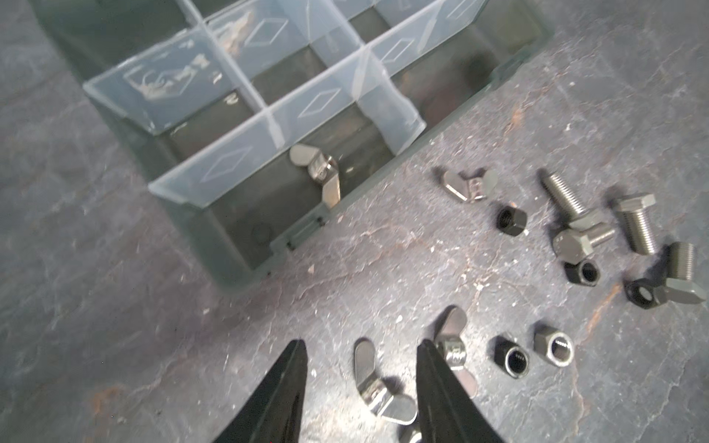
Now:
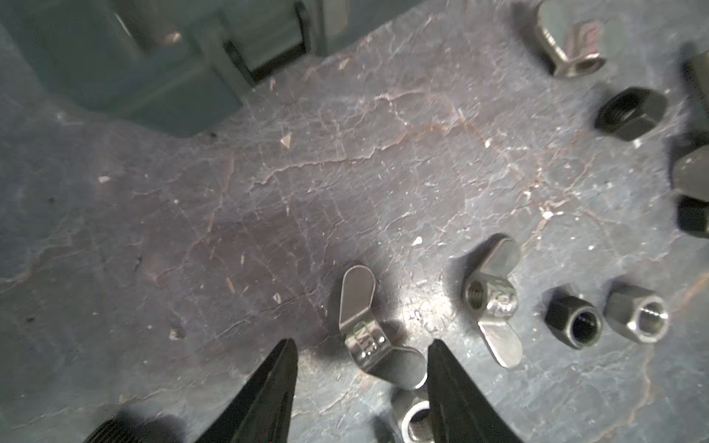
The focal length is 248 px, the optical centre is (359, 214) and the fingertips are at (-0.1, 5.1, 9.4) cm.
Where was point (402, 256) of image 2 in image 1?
[390, 330]
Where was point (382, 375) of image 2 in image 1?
[388, 415]
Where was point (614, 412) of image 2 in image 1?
[563, 425]
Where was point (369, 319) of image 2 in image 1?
[375, 378]
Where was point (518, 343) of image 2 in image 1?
[474, 380]
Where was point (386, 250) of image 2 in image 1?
[380, 328]
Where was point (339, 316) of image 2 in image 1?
[355, 379]
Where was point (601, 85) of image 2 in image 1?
[494, 202]
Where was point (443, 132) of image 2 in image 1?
[404, 247]
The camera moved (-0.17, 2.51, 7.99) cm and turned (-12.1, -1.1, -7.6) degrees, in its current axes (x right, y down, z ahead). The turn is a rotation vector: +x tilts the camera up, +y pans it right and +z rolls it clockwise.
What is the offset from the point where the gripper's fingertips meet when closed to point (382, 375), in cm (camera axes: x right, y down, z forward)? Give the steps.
Same point in image 1: (388, 415)
Lens distortion: small, but non-square pixels can throw off triangulation
Depth by eye ≈ 10.6 cm
Right of the camera ≈ 1.0 cm
Down from the camera ≈ 6.5 cm
Offset = (right, down, depth) − fingertips = (1.0, 6.5, 10.6) − (-0.1, 5.1, 9.4) = (1.1, 1.4, 1.2) cm
Would closing now pinch that exact spot? maybe
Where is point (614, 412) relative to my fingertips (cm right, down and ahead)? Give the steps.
Same point in image 1: (563, 425)
Lens distortion: small
Without the rotation = (563, 425) rotated by (12.1, 1.1, 7.6) degrees = (518, 370)
Disparity in x = 518 − 614 = -96 px
Pixels from centre = 518 − 359 = 159 px
Depth = (focal length × move right − pixels from centre × move ahead) ÷ disparity = (248 × (-0.17) − 159 × 7.99) ÷ (-96) = (-42.16 − 1270.41) ÷ (-96) = -1312.57 ÷ (-96) = 13.7 cm
Right of the camera ≈ 14.2 cm
Down from the camera ≈ 10.4 cm
Offset = (right, down, depth) − fingertips = (14.2, 10.4, 13.7) − (-0.1, 5.1, 9.4) = (14.3, 5.3, 4.3) cm
Would closing now pinch that exact spot? no
